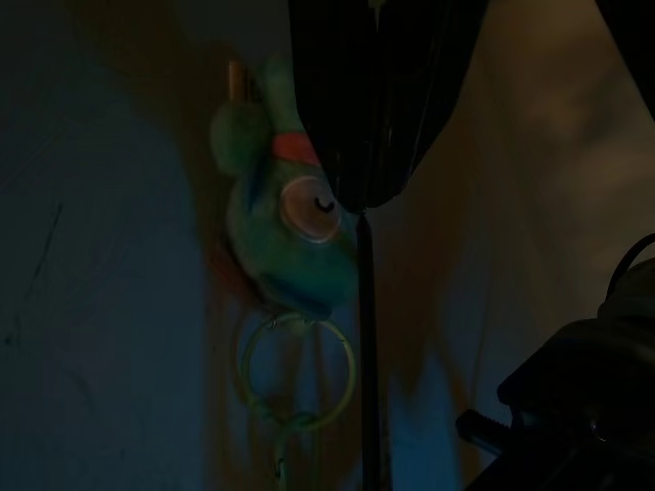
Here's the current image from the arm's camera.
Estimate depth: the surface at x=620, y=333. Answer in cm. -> 14.8 centimeters
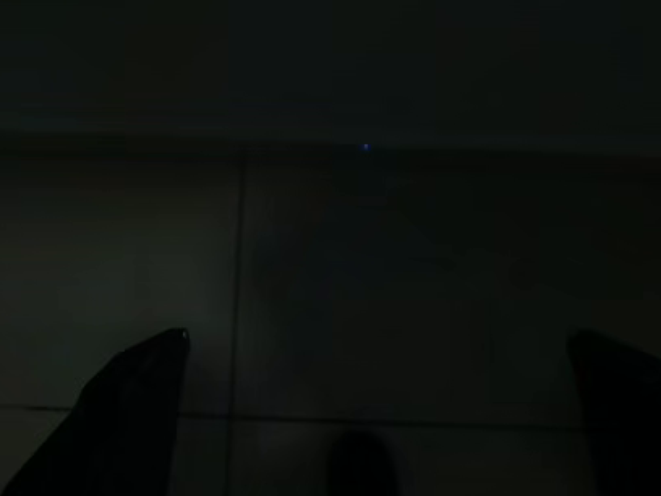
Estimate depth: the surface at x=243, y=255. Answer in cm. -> 63.3 centimeters
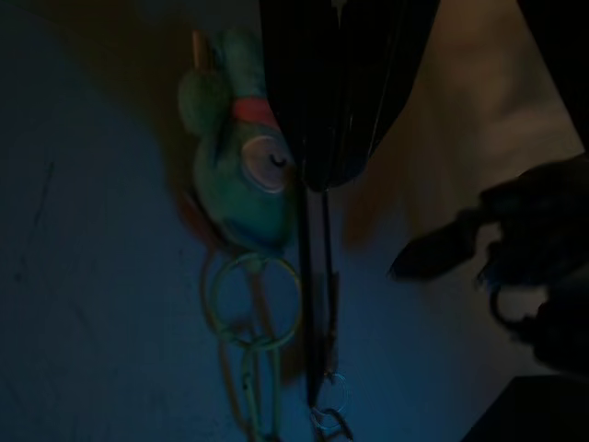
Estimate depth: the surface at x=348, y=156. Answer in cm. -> 8.4 centimeters
